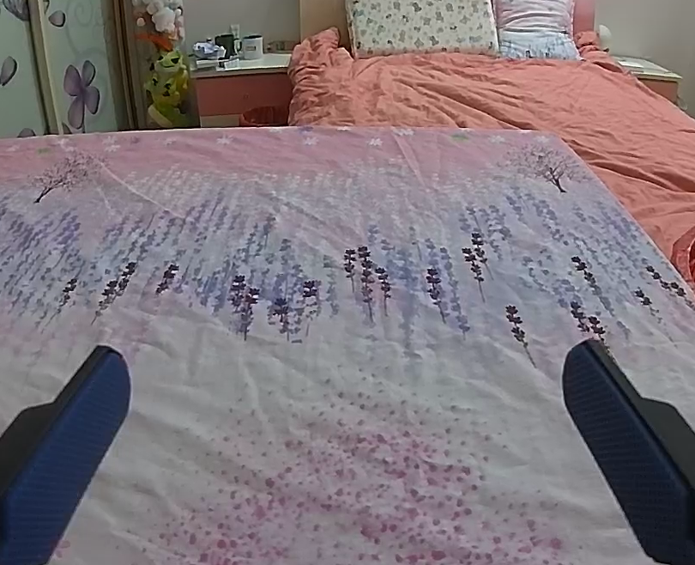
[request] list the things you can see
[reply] A floral cloth, a bed with coral bedding, two pillows, nightstands, a mug, plush toys, a flower-decorated cabinet door and two gripper fingers.
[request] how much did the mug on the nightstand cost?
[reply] Can't tell the mug's price from a photo.
[request] Between the surface at [167, 231] and the floral tablecloth located at [215, 300], how far is it (cm)?
[reply] 11.7
[request] The surface at [591, 154] vs the surface at [302, 258]: is the first one farther from the camera?
[reply] Yes
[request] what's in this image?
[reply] A bedroom seen from between two dark blue gripper fingers, with a flower-printed cloth spread out in front and a bed with coral bedding behind it.
